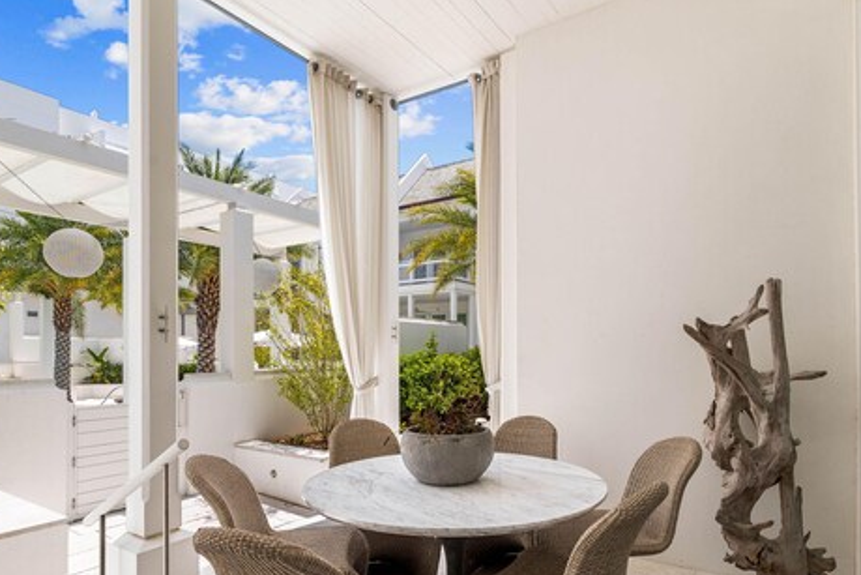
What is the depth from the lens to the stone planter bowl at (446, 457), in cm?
203.3
